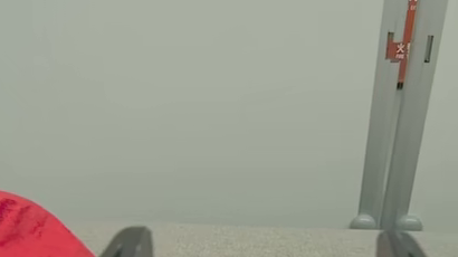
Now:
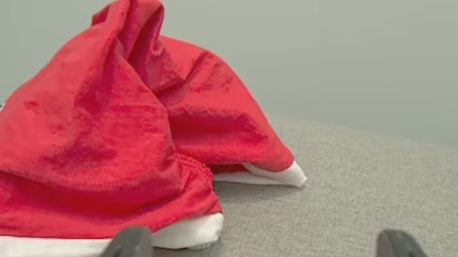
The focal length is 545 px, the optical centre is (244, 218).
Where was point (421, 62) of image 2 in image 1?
[273, 136]
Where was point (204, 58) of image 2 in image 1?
[6, 206]
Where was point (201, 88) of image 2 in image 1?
[5, 241]
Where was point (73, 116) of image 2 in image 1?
out of view
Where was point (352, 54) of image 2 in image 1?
[205, 138]
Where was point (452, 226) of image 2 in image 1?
out of view
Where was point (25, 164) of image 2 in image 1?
out of view
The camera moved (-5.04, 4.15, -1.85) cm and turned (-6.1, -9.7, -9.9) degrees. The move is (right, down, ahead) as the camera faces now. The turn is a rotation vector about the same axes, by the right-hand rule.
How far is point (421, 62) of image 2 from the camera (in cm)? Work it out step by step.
Same point in image 1: (273, 136)
Lens distortion: small
With the camera's turn undone = (273, 136) rotated by (6.1, 9.7, 9.9) degrees = (388, 87)
Parallax in x = 388 - 421 = -33 px
Pixels from centre = 388 - 244 = 144 px
Depth = (focal length × move right - pixels from centre × move ahead) / parallax = (545 × (-5.04) - 144 × (-1.85)) / (-33) = (-2746.8 - (-266.4)) / (-33) = -2480.4 / (-33) = 75.2 cm
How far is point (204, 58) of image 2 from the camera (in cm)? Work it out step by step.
Same point in image 1: (6, 206)
Lens distortion: small
With the camera's turn undone = (6, 206) rotated by (6.1, 9.7, 9.9) degrees = (117, 119)
Parallax in x = 117 - 204 = -87 px
Pixels from centre = 117 - 244 = -127 px
Depth = (focal length × move right - pixels from centre × move ahead) / parallax = (545 × (-5.04) - (-127) × (-1.85)) / (-87) = (-2746.8 - 234.95) / (-87) = -2981.75 / (-87) = 34.3 cm
